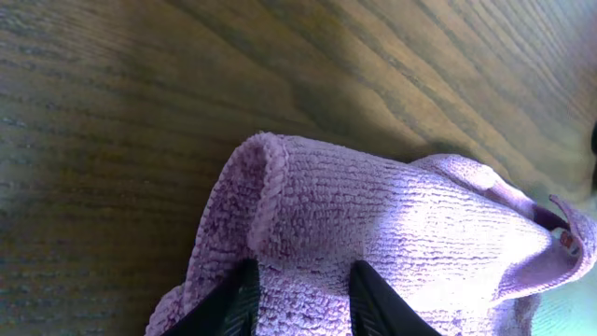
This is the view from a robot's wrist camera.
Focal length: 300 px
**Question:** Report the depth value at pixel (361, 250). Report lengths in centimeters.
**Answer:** It's 9.4 centimeters away.

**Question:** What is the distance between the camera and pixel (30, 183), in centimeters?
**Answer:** 6.5 centimeters, roughly.

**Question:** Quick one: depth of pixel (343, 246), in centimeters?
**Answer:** 9.0 centimeters from the camera.

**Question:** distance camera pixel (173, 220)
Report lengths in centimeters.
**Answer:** The depth is 8.4 centimeters.

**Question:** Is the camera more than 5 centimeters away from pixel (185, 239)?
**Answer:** Yes

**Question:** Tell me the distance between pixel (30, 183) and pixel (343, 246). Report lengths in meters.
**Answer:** Close to 0.078 meters.

